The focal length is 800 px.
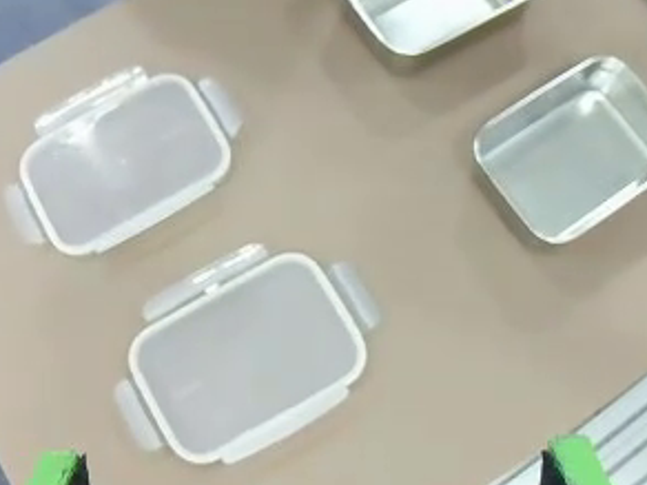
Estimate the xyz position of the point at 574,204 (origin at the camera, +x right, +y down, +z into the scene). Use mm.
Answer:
(236, -35, 729)

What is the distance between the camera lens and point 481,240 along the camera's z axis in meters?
0.720

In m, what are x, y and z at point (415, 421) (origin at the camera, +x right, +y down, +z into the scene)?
(0.078, 0.152, 0.669)

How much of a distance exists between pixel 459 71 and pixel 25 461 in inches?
21.59

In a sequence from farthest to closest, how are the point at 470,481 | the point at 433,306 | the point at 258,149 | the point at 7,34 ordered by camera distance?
the point at 7,34 → the point at 258,149 → the point at 433,306 → the point at 470,481

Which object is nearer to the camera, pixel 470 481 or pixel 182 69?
pixel 470 481

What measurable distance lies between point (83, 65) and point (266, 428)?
0.405 meters

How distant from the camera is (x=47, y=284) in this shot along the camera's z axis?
0.703m

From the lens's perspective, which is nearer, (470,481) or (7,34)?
(470,481)

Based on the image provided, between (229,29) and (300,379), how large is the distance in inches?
14.03

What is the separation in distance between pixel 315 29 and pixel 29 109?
0.298m

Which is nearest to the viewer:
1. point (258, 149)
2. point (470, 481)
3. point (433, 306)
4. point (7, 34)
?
point (470, 481)

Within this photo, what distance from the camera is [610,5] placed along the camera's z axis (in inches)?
31.65

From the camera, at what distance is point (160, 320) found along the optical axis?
692mm

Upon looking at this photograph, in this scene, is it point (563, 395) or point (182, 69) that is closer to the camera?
point (563, 395)

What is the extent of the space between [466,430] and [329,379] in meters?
0.126

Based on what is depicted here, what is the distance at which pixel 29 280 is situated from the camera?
704 mm

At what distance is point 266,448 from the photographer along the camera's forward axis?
0.663m

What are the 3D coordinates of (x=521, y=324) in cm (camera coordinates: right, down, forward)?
(17.6, 7.3, 69.6)

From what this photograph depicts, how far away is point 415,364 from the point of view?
0.684 metres

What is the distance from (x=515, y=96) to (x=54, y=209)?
45.6 centimetres

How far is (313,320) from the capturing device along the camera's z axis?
0.696 m

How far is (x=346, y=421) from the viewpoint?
0.669 m
